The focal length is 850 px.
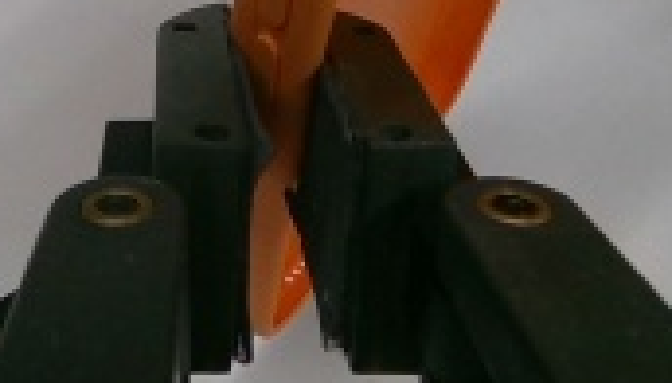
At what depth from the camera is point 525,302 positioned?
0.065 m

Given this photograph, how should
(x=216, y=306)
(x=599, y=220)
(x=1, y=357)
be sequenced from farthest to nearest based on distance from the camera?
(x=599, y=220)
(x=216, y=306)
(x=1, y=357)

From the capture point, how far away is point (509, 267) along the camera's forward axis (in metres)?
0.069

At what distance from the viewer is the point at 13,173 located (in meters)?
0.194

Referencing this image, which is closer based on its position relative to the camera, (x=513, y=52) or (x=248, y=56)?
(x=248, y=56)

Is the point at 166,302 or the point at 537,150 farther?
the point at 537,150

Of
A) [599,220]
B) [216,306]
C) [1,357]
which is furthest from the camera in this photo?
[599,220]

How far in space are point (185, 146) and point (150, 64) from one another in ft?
0.461

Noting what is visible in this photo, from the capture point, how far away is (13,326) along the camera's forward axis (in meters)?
0.059

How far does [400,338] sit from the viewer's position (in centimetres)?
8.8

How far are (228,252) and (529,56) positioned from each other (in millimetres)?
177

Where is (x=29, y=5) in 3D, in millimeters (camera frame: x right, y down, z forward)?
(-79, -47, 207)

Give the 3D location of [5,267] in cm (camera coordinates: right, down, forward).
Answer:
(-7.5, 1.8, 18.7)

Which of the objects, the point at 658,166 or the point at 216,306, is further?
the point at 658,166

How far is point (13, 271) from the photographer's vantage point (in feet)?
0.615

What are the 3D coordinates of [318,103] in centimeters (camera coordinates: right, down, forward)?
(-0.2, -1.0, 9.3)

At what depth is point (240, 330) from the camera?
3.39 inches

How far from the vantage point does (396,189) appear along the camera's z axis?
0.082 m

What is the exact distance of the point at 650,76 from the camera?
0.820 feet

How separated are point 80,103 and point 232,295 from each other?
135 millimetres

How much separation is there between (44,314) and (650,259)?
0.199m
